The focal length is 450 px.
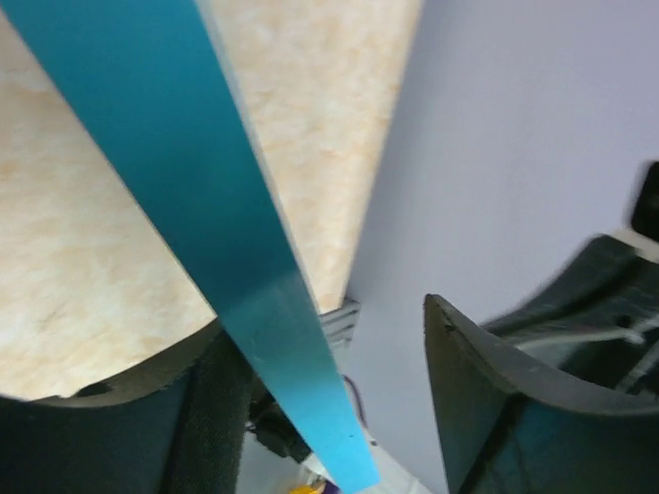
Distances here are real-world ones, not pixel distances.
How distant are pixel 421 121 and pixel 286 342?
69.5 centimetres

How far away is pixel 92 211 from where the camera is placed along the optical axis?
13.70 inches

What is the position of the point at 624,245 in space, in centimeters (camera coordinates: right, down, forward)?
(14.6, -0.1, 21.4)

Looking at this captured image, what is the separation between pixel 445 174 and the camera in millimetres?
718

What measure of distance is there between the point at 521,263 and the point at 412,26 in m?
0.392

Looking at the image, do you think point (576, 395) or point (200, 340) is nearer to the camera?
point (576, 395)

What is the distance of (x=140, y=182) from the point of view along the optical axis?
0.066 m

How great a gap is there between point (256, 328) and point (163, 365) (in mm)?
21

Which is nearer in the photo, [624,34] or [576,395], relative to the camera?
[576,395]

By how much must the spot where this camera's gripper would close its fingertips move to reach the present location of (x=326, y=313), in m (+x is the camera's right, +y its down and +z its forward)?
(-0.009, 0.090, 0.588)

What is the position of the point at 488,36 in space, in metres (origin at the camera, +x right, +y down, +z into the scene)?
(0.241, -0.319, 0.663)

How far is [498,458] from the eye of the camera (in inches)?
3.02

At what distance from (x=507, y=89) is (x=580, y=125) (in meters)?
0.117

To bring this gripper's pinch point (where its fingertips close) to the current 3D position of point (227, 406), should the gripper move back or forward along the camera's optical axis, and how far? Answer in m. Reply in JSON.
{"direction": "back", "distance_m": 0.046}

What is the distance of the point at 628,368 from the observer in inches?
7.52

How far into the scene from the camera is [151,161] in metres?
0.065

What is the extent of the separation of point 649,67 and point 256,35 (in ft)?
1.665

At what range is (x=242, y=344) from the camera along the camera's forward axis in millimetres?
103

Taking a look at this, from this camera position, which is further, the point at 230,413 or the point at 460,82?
the point at 460,82

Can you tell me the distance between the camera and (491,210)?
685 millimetres

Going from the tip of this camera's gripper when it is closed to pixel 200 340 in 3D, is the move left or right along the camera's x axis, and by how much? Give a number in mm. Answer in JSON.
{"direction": "left", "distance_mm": 34}

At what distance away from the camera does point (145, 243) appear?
15.70 inches

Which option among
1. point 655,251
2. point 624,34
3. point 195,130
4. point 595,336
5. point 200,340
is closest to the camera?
point 195,130

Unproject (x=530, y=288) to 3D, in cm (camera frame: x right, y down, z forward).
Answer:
(30.6, 6.3, 66.5)

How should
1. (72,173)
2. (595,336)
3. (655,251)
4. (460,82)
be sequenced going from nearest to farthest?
(595,336)
(655,251)
(72,173)
(460,82)

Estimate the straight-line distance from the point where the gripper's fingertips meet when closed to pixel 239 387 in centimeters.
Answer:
4.7

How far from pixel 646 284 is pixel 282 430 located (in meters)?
0.386
